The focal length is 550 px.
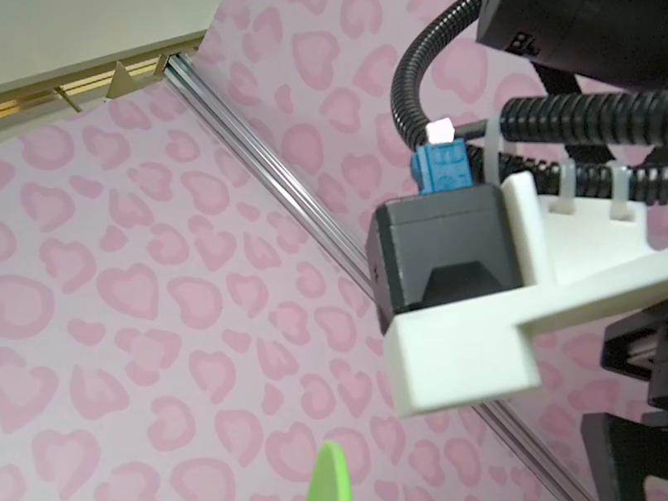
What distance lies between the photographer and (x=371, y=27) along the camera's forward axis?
2.474 feet

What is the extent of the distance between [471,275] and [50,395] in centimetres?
53.9

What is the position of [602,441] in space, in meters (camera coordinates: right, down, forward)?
(0.087, 0.058, 0.171)

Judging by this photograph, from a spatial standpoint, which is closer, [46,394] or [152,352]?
[46,394]

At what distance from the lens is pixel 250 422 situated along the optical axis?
640mm

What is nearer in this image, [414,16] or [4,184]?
[4,184]

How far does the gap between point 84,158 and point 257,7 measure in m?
0.30

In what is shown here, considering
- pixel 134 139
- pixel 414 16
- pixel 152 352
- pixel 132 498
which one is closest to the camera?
pixel 132 498

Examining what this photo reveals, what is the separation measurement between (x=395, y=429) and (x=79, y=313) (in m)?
0.42

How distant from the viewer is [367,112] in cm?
79.6

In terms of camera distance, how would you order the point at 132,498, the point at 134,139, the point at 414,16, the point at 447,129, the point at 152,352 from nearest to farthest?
the point at 447,129 < the point at 132,498 < the point at 152,352 < the point at 414,16 < the point at 134,139

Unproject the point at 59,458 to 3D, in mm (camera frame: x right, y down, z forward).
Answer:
(-261, 186, 514)

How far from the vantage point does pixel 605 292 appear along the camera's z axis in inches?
4.65

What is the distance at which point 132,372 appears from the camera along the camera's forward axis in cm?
60.2

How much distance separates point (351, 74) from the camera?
78.8 centimetres

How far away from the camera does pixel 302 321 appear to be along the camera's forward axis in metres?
0.77

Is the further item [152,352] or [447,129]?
[152,352]

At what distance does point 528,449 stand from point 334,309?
377 mm

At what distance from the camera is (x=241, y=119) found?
88.4cm

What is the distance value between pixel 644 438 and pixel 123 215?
0.66 meters

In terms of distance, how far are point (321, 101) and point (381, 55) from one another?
0.11m

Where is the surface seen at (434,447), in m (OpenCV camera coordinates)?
(0.144, 0.268, 0.768)

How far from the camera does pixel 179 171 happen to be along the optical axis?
31.67 inches
